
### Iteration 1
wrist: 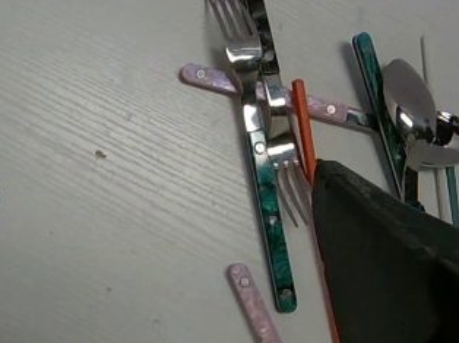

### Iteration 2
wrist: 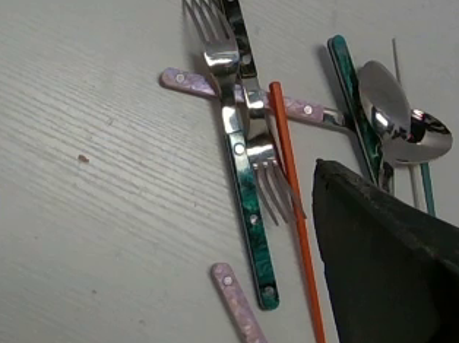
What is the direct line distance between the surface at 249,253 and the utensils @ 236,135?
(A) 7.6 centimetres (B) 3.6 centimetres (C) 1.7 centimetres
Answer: (A)
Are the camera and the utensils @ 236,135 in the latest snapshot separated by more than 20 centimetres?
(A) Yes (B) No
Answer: (A)
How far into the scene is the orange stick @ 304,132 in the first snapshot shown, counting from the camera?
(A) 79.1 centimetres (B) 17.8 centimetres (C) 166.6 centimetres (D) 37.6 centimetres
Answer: (D)
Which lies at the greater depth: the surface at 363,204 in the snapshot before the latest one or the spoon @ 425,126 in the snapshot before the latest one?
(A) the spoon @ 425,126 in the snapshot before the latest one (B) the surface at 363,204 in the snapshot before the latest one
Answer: (A)
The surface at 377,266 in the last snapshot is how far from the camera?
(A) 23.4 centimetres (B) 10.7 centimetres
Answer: (B)
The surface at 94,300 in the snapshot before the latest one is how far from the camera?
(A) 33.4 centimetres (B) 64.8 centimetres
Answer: (A)
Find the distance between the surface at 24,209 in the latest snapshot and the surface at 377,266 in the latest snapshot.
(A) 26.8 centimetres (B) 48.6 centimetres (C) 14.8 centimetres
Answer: (A)
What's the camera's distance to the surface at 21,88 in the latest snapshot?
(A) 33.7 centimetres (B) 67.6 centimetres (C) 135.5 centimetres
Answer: (A)
